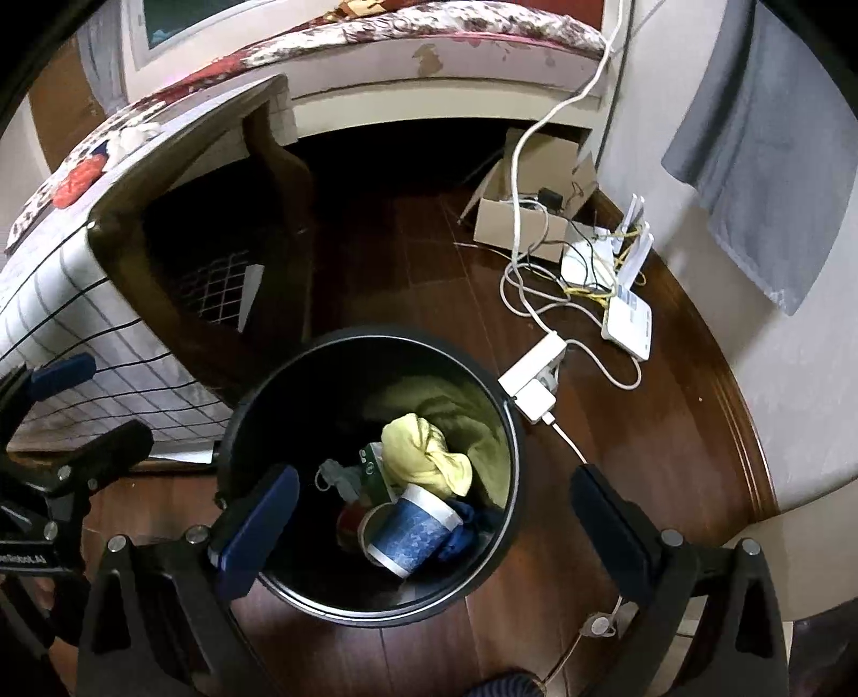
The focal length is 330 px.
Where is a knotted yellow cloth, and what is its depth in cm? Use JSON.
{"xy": [415, 455], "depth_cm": 35.8}
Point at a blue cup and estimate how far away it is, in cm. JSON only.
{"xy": [421, 521], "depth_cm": 28.8}
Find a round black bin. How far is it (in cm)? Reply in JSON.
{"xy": [320, 407], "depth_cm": 33.8}
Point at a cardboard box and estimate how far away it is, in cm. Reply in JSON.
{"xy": [546, 163], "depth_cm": 70.4}
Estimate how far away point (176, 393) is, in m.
0.22
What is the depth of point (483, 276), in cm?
66.3
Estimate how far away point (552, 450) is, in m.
0.47
